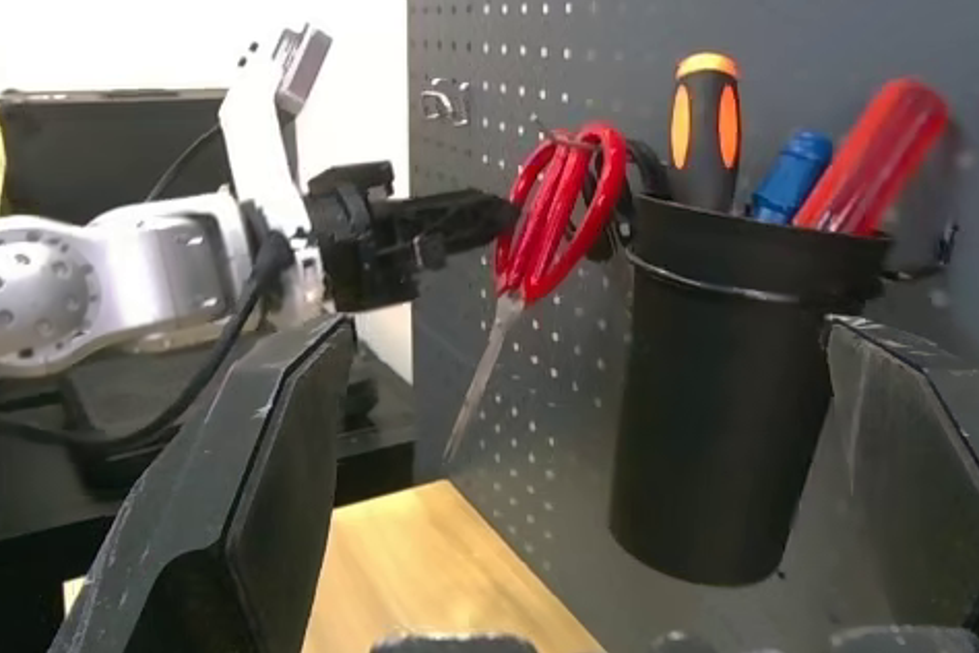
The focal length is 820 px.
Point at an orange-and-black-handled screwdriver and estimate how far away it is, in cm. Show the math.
Pixel: (707, 102)
Endpoints: (672, 132), (740, 132)
Size in pixels = 740 − 672 = 68 px
Actual size ≈ 2.3 cm
Distance from the camera = focal length × actual size / size in pixels = 820 × 2.3 / 68 = 27.7 cm
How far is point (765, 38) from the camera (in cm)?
33.3
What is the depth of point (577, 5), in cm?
44.3
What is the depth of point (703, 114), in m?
0.284
